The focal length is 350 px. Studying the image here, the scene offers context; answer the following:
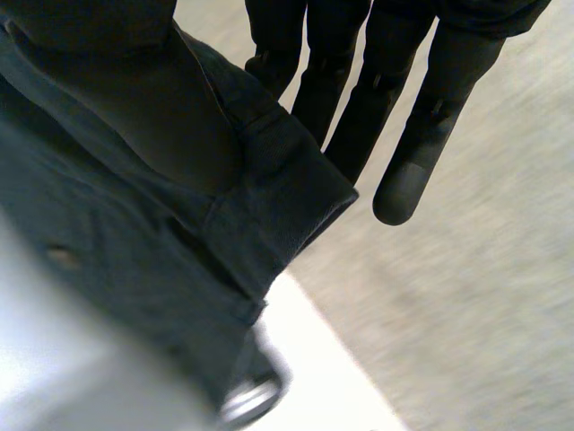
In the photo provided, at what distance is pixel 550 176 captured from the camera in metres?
0.561

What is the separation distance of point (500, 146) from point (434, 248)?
0.201 m

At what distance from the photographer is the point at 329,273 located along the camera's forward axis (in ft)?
2.293

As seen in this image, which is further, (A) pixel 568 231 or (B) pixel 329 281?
(B) pixel 329 281

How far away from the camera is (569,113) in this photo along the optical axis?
54.9 cm

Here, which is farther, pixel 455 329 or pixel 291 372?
pixel 455 329

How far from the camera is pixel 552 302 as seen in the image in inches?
22.15

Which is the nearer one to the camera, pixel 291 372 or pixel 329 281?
pixel 291 372

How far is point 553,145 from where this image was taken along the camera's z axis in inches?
21.98

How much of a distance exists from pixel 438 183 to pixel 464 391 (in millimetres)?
366

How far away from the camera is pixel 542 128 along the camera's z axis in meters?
0.563

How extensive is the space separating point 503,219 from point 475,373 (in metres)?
0.269

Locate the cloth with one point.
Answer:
(134, 252)

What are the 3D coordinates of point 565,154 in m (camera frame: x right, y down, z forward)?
(0.445, -0.091, 0.552)

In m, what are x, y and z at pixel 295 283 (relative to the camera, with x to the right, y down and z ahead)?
(0.024, 0.143, 0.719)

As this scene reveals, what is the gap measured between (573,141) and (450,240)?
238 mm

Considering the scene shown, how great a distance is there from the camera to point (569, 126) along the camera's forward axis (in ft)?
1.805

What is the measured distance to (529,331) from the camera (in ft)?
1.888
